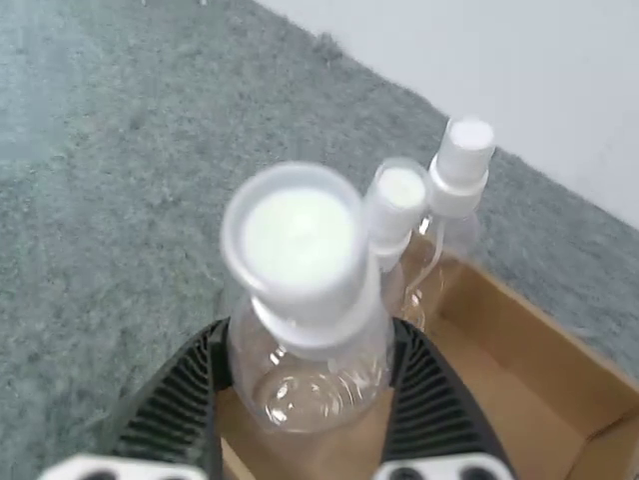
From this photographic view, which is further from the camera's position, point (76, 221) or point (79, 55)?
point (79, 55)

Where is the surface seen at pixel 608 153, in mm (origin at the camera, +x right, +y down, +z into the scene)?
(211, -66, 342)

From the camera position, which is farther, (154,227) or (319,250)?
(154,227)

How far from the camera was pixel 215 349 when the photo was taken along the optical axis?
110 mm

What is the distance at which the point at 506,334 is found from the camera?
0.251 meters

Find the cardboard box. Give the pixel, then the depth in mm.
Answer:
(518, 369), 256 mm

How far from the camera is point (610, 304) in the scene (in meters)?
0.307

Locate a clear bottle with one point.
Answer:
(300, 369)

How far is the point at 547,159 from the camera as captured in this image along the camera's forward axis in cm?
37.2

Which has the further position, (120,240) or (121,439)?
(120,240)

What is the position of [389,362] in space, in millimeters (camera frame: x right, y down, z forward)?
(15, 31, 115)

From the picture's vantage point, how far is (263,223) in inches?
2.85

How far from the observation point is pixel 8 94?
0.352 metres

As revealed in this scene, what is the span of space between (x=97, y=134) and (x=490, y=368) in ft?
1.036

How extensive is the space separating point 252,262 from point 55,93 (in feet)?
1.227

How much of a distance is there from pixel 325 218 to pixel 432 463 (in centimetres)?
4.4

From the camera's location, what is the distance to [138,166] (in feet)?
1.061

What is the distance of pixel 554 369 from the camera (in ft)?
0.788

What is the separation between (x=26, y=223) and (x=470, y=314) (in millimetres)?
279
